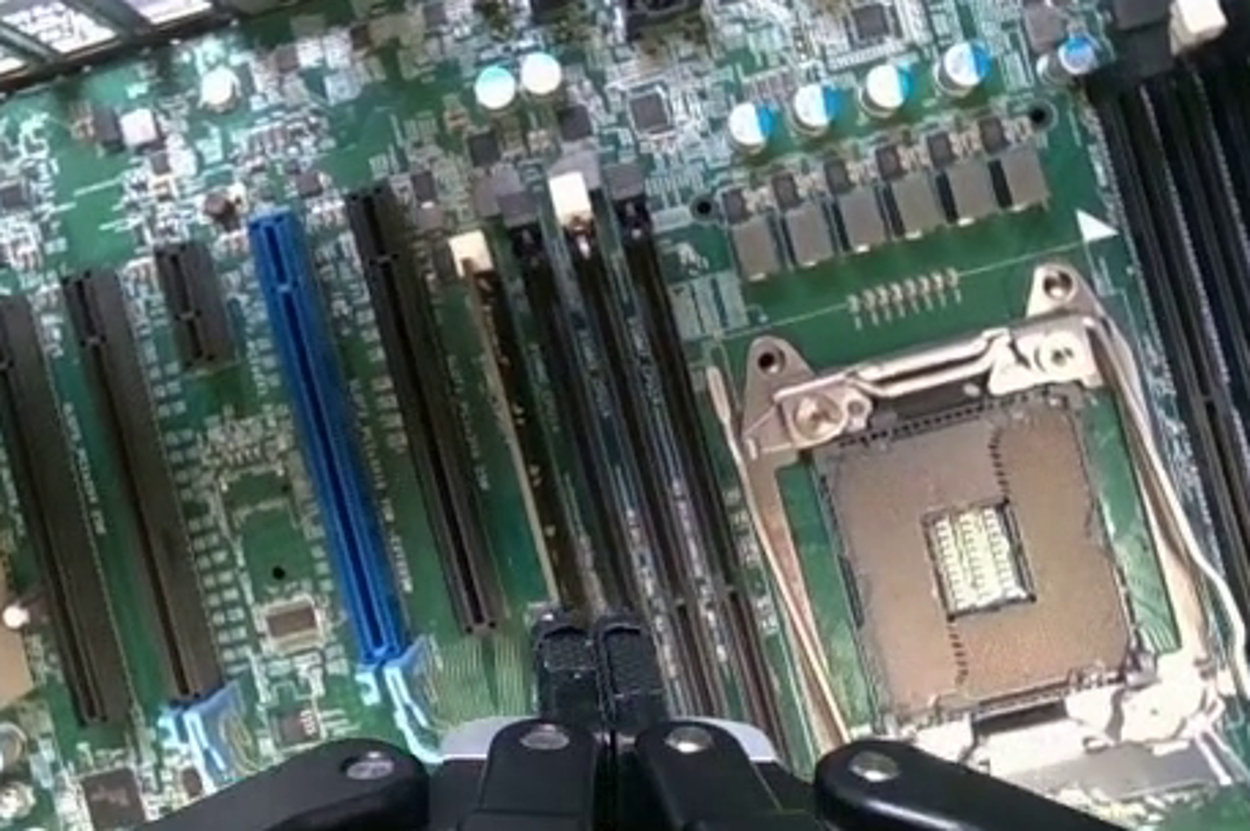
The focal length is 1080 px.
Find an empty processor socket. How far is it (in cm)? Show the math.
Position in the image: (977, 542)
Edge pixels: (940, 422), (1016, 707)
Span in pixels = sqrt((1016 - 940)^2 + (707 - 422)^2) = 295 px
True span ≈ 5.6 cm
Depth = focal length * true span / span in pixels = 1080 * 5.6 / 295 = 20.5 cm
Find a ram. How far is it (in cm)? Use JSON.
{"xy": [518, 438], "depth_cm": 21.4}
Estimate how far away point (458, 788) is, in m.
0.109
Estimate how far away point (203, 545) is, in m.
0.223
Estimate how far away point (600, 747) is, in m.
0.116
